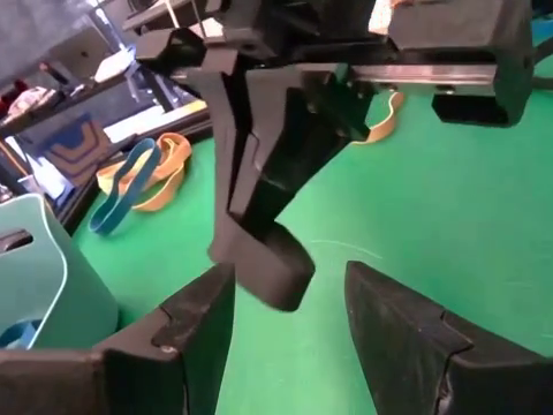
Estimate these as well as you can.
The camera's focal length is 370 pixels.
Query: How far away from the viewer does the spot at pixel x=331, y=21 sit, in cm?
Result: Around 14.3 cm.
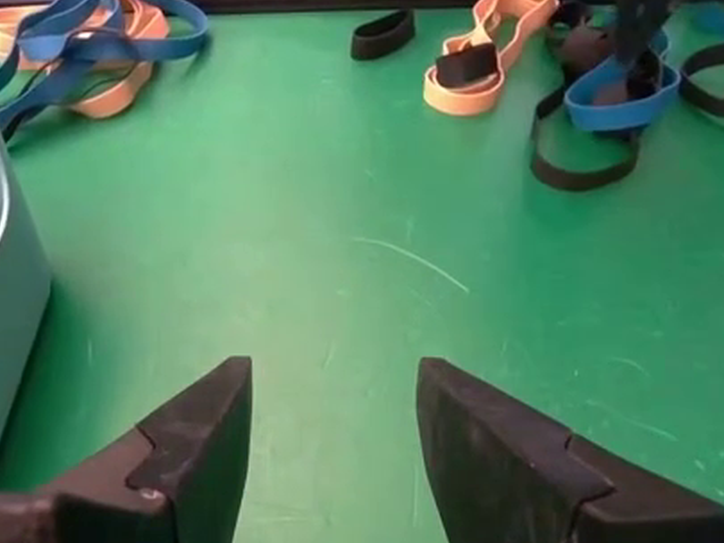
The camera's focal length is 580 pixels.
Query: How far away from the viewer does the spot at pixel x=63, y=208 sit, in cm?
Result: Around 33.3 cm.
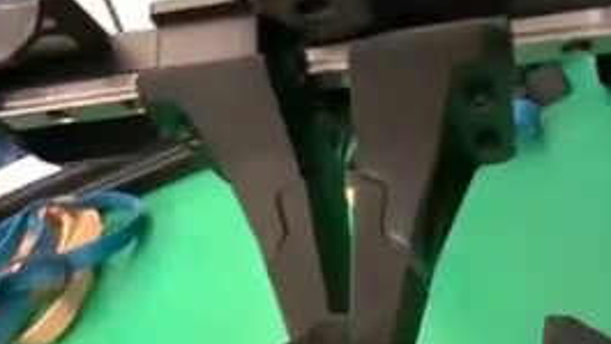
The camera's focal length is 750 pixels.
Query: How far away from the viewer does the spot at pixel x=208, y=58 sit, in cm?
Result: Around 15.1 cm.
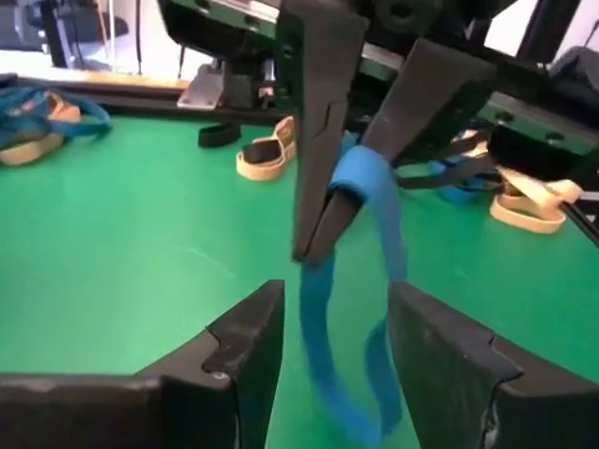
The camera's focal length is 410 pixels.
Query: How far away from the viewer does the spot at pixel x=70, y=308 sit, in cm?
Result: Around 26.6 cm.
